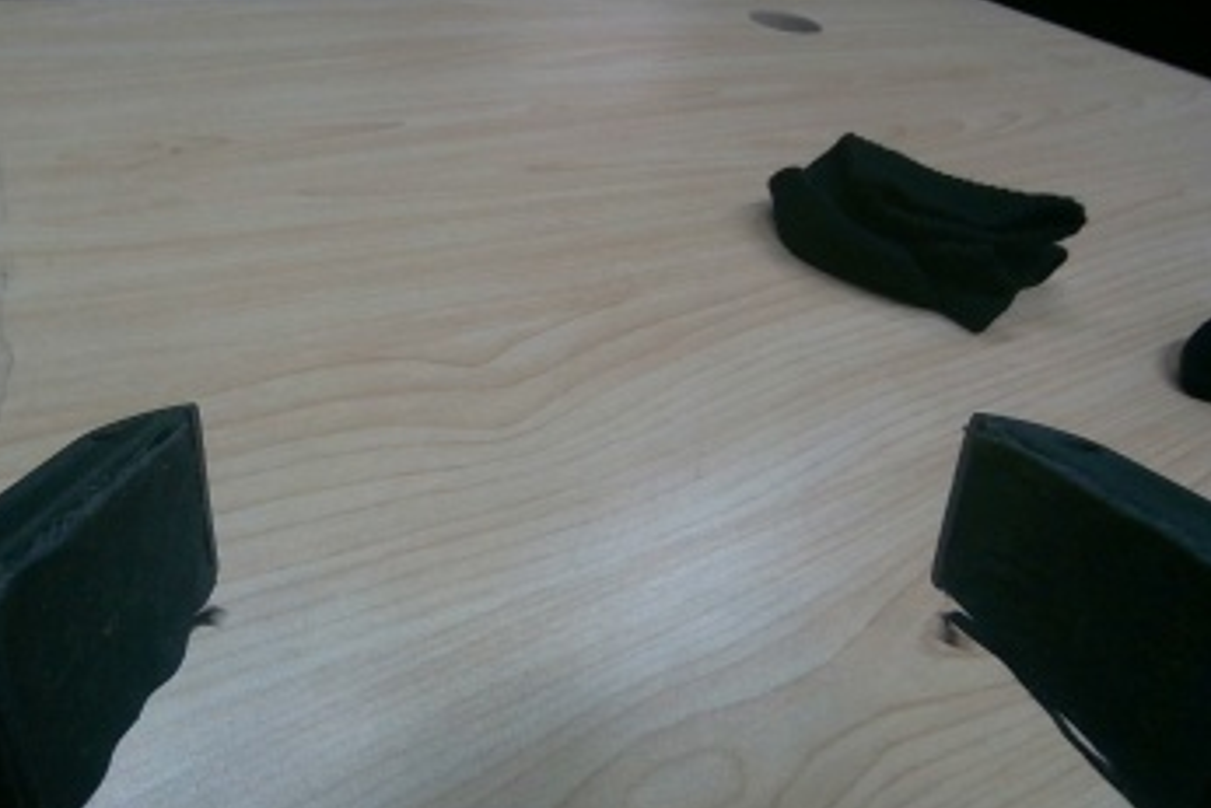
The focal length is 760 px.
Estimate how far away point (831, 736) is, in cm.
14.2
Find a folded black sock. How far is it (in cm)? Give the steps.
Pixel: (925, 232)
Edges: (770, 191), (1049, 272)
Span in pixels = sqrt((1049 - 770)^2 + (272 - 191)^2) = 291 px
Physical span: about 10.0 cm
Distance = focal length * physical span / span in pixels = 760 * 10.0 / 291 = 26.1 cm
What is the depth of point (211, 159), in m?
0.290
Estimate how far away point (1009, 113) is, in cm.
42.4
